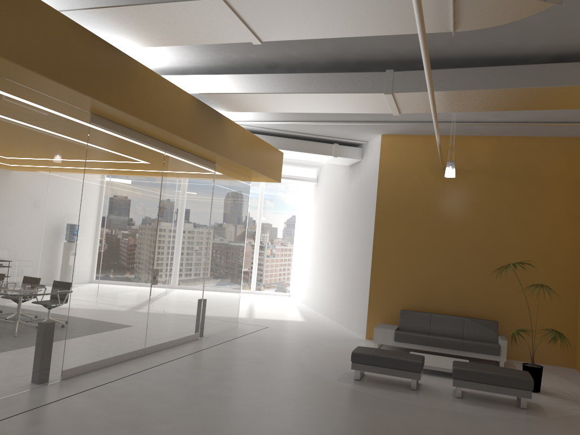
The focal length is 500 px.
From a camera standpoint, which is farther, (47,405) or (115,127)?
(115,127)

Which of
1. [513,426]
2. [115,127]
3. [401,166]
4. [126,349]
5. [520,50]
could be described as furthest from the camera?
[401,166]

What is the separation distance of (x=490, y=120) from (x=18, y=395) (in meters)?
8.57

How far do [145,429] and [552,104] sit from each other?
6375 mm

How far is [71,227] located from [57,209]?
1.05 ft

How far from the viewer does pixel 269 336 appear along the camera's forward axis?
33.3ft

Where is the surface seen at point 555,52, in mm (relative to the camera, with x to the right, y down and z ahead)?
(3269, -2023, 6174)

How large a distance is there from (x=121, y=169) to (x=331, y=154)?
20.5 ft

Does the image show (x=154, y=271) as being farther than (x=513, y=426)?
Yes

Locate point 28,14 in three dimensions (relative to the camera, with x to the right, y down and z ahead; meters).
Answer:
(-2.44, -1.89, 4.68)

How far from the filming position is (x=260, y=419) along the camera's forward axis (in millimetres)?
5300

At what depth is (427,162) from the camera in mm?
10783

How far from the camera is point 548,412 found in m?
6.51

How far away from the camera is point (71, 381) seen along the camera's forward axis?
6.06 metres

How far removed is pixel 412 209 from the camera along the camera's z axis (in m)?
10.8

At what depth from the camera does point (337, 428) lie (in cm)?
525

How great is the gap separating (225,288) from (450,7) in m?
7.19

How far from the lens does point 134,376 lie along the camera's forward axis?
255 inches

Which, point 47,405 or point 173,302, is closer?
point 47,405

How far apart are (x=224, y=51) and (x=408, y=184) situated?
5.40 meters

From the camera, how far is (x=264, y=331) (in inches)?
424

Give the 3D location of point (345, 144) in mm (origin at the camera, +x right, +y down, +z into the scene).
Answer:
(1377, -1815, 12528)

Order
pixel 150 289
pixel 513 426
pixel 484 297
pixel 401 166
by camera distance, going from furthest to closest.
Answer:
pixel 401 166, pixel 484 297, pixel 150 289, pixel 513 426
